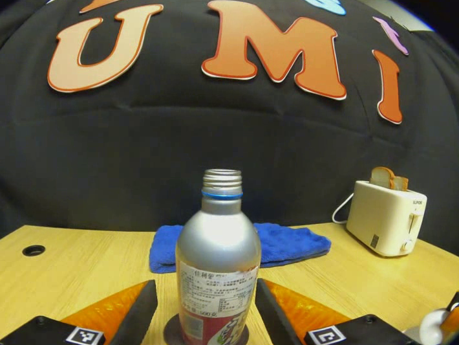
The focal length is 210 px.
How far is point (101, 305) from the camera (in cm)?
10.1
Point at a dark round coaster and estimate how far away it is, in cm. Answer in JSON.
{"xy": [174, 340], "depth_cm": 14.5}
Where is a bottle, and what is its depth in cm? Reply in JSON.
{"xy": [217, 246], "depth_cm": 10.3}
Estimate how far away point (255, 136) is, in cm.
37.0
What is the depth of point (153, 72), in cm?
30.2
